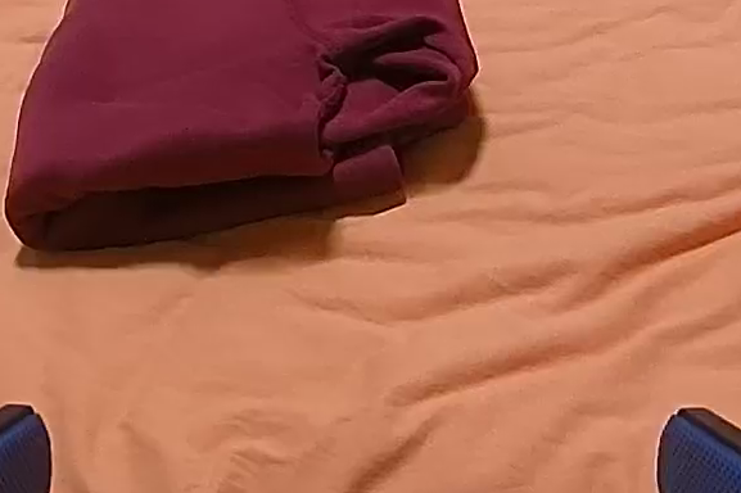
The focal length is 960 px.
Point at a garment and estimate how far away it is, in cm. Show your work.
Location: (236, 93)
Edge pixels: (20, 104), (476, 59)
Apparent span = √((476 − 20)² + (104 − 59)²) = 458 px
True span ≈ 24.8 cm
Distance = focal length × true span / apparent span = 960 × 24.8 / 458 = 52.0 cm
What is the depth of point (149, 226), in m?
0.478
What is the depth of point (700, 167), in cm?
45.1
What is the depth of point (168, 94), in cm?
49.6
